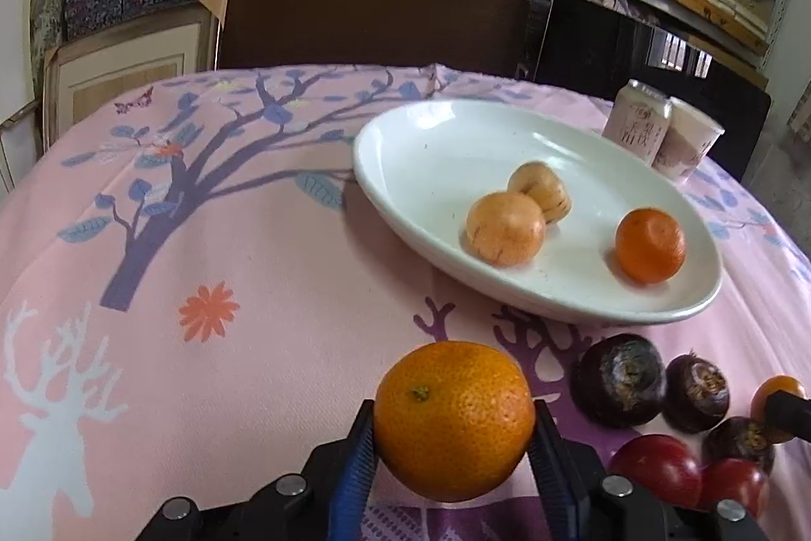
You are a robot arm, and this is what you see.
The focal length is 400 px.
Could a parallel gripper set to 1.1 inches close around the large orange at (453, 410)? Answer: no
